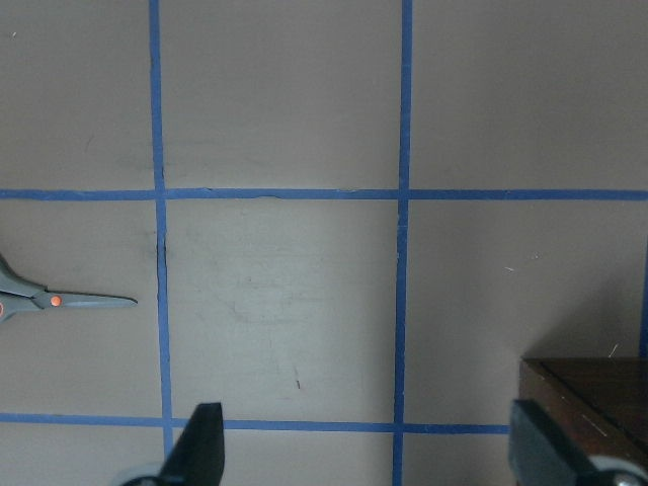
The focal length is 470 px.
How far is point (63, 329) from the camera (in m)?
0.48
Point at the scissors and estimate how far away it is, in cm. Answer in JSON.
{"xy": [21, 296], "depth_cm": 47.7}
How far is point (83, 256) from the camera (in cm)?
47.7
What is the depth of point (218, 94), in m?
0.46
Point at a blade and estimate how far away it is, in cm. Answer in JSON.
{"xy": [48, 299], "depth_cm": 47.8}
